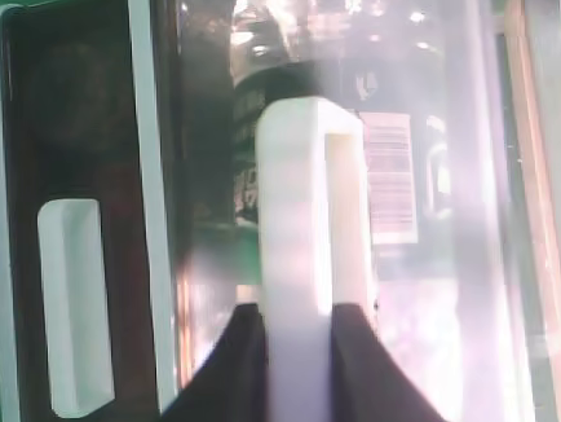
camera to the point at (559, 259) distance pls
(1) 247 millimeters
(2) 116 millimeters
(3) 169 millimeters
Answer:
(1) 247 millimeters
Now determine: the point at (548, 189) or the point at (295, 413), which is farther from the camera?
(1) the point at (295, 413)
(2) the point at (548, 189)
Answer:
(2) the point at (548, 189)
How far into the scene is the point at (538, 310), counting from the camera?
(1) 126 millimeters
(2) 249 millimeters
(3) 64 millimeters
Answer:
(2) 249 millimeters
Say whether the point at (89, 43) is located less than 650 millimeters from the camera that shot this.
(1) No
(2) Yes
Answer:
(2) Yes
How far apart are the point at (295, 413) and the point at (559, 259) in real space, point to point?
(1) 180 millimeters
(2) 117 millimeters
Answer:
(1) 180 millimeters
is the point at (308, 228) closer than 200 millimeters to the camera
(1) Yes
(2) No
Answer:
(1) Yes
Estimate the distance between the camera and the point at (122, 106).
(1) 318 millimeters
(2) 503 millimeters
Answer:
(1) 318 millimeters
